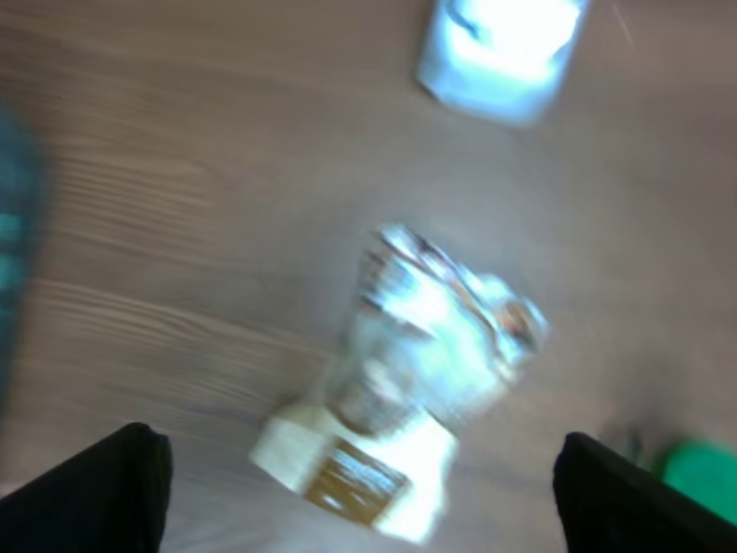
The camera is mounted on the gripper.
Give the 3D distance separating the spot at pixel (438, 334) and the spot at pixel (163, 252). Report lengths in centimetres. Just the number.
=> 23.5
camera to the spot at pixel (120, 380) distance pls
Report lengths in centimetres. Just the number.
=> 40.1
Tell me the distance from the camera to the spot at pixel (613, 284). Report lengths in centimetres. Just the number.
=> 43.3
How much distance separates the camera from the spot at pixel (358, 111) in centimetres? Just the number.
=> 42.9
